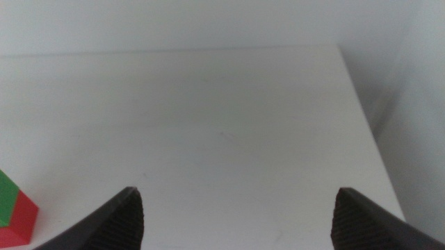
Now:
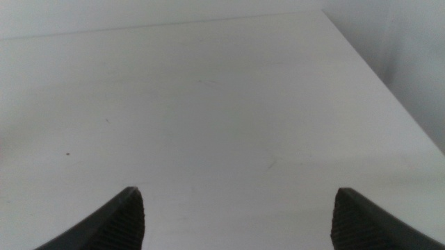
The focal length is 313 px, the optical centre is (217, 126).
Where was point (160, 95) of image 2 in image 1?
[187, 148]
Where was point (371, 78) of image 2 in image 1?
[371, 147]
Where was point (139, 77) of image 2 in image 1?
[167, 123]
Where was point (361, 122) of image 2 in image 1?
hidden
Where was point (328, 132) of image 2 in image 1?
[328, 208]
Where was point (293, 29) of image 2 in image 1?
[307, 73]
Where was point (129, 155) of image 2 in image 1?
[166, 217]
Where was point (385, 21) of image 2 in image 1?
[395, 59]
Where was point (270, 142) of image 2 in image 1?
[280, 214]
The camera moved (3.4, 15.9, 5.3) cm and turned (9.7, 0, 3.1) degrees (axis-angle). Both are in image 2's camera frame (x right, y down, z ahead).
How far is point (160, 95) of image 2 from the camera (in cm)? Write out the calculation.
In image 1: (187, 148)
Lens distortion: small
With the camera's turn undone = (187, 148) rotated by (-9.7, 0, -3.1) degrees = (189, 204)
Disparity in y = 204 - 95 = 109 px
Pixels from centre = 204 - 126 = 78 px
Depth = (focal length * move down - pixels from centre * move ahead) / disparity = (313 * 15.9 - 78 * 5.3) / 109 = (4976.7 - 413.4) / 109 = 4563.3 / 109 = 41.9 cm
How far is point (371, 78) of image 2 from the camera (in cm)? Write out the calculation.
In image 1: (371, 147)
Lens distortion: small
With the camera's turn undone = (371, 147) rotated by (-9.7, 0, -3.1) degrees = (377, 193)
Disparity in y = 193 - 78 = 115 px
Pixels from centre = 193 - 126 = 67 px
Depth = (focal length * move down - pixels from centre * move ahead) / disparity = (313 * 15.9 - 67 * 5.3) / 115 = (4976.7 - 355.1) / 115 = 4621.6 / 115 = 40.2 cm
